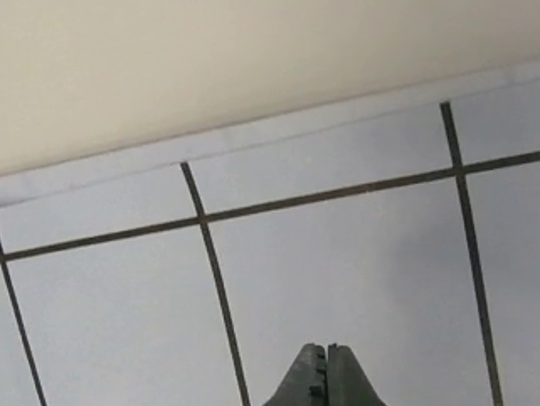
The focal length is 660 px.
Q: The point at (68,120) — depth (inches)? Just the number.
A: 9.3
Q: what depth is the point at (534,39) at
(in inches) Just the number.
A: 6.7
Q: Estimate the distance from the camera to the point at (460,204). (in inches) Just the number.
A: 7.2
Q: What's the camera's distance to the point at (320,49) (inches)? Just the number.
A: 7.7
